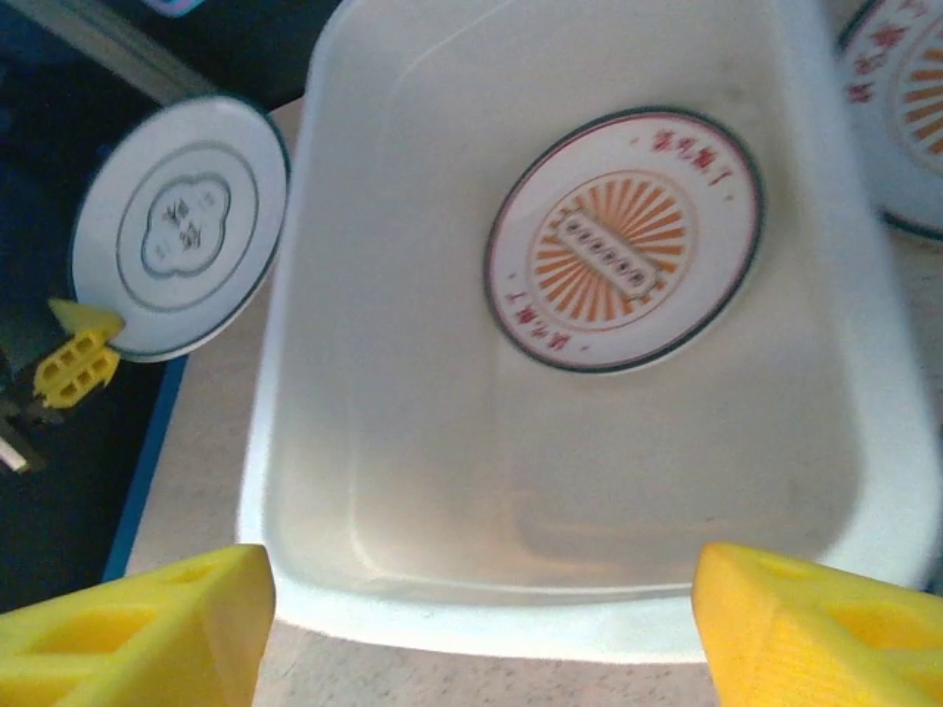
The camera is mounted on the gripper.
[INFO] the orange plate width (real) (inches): 7.0
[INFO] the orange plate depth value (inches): 14.4
